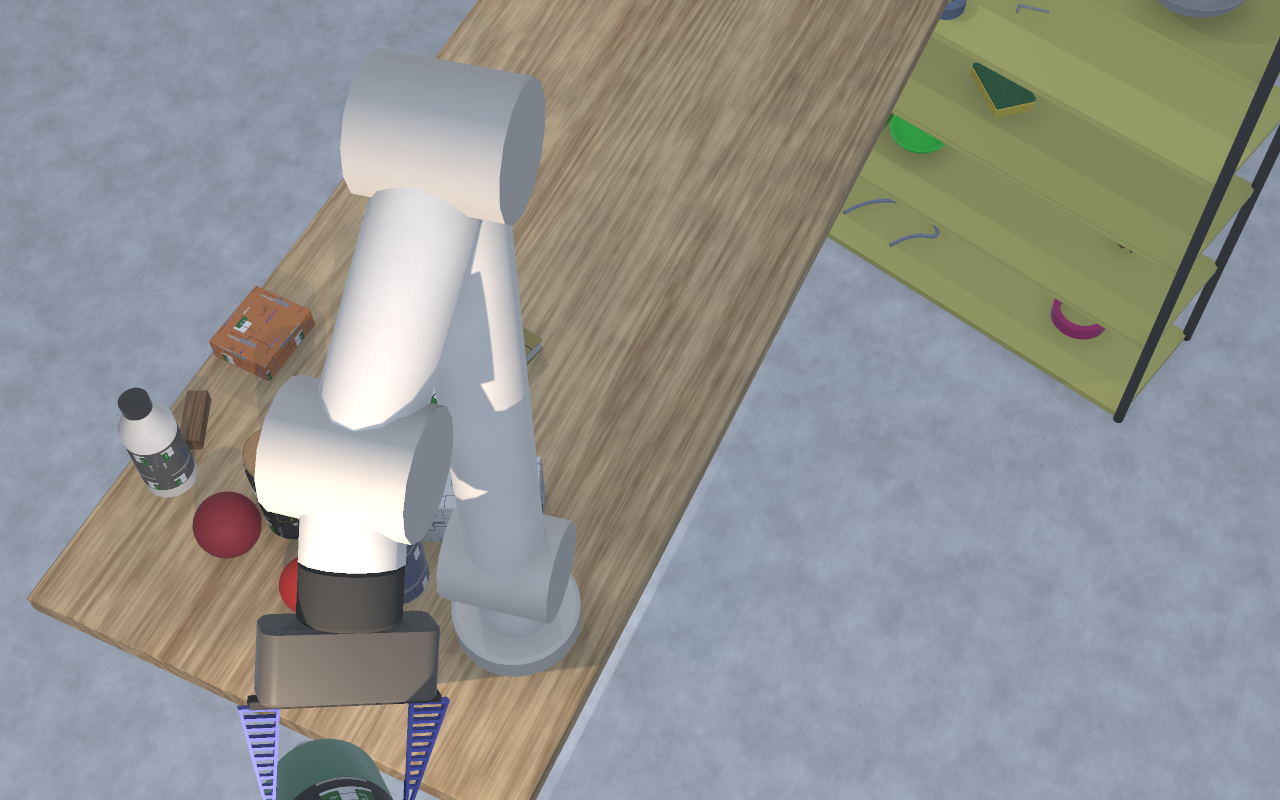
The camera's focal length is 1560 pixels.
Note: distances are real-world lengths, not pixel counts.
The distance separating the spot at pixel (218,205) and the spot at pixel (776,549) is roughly 124 cm.
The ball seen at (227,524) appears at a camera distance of 152 cm.
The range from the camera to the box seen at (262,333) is 169 cm.
